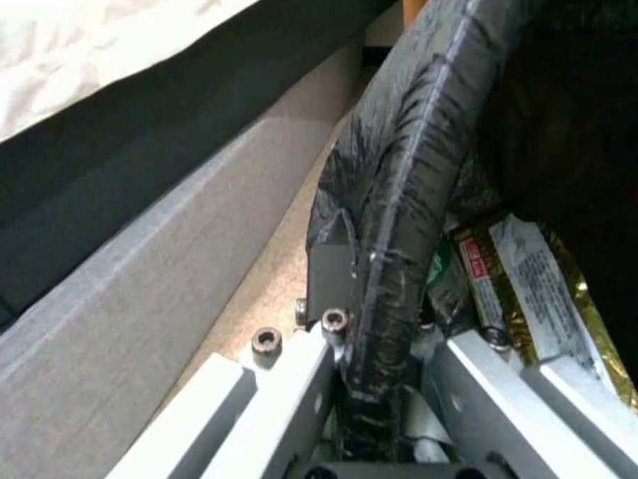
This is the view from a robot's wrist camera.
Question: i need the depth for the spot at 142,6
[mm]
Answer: Roughly 351 millimeters.

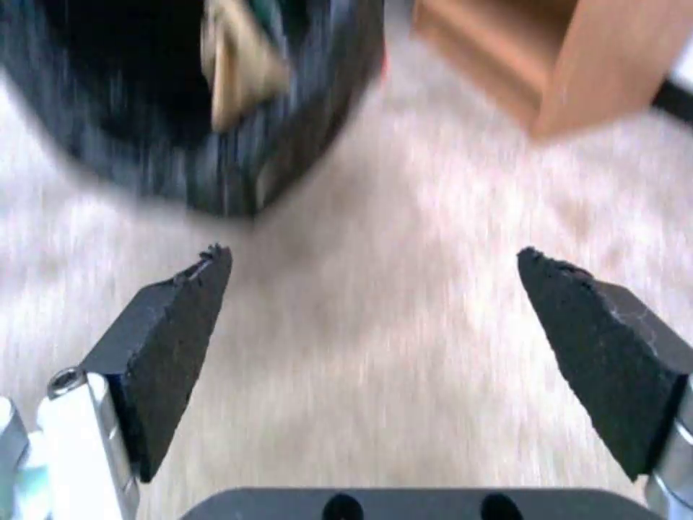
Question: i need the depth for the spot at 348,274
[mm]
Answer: Roughly 388 millimeters.

